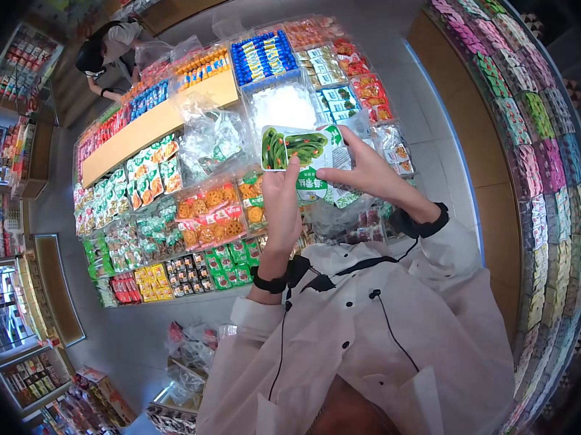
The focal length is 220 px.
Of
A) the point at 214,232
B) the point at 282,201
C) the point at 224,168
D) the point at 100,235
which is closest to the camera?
the point at 282,201

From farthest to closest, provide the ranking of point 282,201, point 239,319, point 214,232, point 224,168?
point 214,232 → point 224,168 → point 239,319 → point 282,201

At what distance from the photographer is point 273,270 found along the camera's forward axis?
0.359m

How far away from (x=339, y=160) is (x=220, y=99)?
1.617 ft

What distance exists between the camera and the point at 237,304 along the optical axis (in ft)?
1.306

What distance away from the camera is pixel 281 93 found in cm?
68.6

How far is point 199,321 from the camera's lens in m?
1.691

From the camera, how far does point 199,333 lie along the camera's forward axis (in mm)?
1568

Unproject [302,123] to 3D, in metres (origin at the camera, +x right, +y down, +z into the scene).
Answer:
(0.041, -0.322, 0.714)

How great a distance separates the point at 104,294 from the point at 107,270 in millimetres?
372

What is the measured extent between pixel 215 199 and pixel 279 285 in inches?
19.69

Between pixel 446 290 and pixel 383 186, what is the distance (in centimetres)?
21.3

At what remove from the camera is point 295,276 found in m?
0.410

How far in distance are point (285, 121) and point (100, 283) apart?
1587 mm

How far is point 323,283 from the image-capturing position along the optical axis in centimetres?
44.4

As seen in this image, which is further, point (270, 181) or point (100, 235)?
point (100, 235)

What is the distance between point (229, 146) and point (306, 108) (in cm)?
29.9

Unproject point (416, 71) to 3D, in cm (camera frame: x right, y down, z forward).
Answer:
(110.9, -129.0, 140.7)

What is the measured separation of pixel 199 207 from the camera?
2.547 feet

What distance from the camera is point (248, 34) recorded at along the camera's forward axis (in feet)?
2.600

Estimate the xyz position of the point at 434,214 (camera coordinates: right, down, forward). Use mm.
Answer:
(219, -5, 286)

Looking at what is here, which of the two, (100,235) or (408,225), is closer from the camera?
(408,225)
